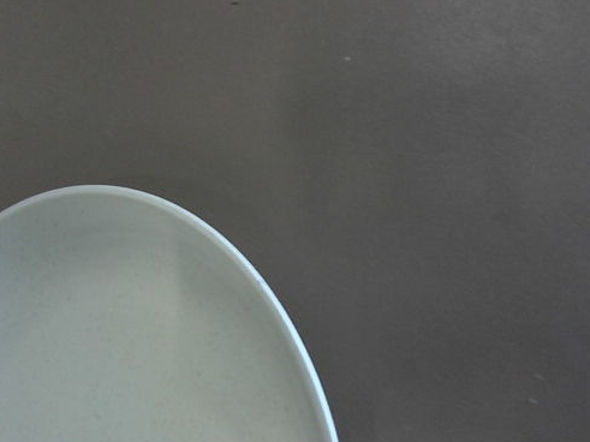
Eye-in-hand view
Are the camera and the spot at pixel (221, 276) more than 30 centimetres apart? Nope
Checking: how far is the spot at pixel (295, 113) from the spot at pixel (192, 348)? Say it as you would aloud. Ten centimetres
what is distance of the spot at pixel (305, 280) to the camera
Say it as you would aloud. Twenty-one centimetres
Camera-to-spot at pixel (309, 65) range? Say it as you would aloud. Twenty-two centimetres
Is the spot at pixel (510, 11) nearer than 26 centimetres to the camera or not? Yep
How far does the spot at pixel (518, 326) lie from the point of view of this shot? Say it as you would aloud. Eighteen centimetres
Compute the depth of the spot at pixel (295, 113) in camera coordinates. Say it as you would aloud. Twenty-two centimetres
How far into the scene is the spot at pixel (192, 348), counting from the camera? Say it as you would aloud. Twenty centimetres
